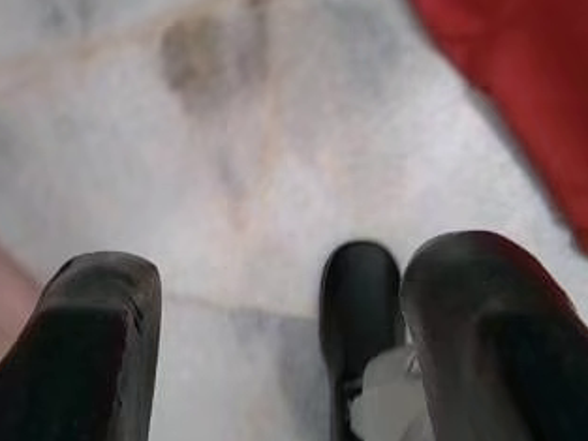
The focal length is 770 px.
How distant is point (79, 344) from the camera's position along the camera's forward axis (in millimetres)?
69

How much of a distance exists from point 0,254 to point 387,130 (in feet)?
1.08

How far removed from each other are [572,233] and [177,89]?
0.35 metres

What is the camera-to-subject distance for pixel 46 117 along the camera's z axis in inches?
25.27

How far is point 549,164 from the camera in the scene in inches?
24.57

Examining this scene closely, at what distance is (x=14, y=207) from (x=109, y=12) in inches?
7.39

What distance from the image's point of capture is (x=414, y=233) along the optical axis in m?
0.65

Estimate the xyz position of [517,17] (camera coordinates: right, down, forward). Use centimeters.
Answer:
(16.5, -15.1, 58.2)

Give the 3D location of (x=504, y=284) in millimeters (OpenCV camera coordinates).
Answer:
(22, 7, 84)

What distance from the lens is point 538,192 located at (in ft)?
2.13

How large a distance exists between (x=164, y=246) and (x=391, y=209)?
0.636 feet

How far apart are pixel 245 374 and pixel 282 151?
0.19 meters

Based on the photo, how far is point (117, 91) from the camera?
645 mm

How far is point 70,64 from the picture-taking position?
644 mm

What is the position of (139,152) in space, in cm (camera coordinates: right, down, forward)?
(-13.2, -5.8, 64.3)

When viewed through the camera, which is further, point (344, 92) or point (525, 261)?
point (344, 92)

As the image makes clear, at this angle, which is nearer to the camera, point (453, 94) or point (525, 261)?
point (525, 261)

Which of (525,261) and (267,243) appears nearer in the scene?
(525,261)

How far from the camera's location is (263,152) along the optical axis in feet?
2.12

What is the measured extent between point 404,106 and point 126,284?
0.58 metres

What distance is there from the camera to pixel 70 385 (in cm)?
6.4
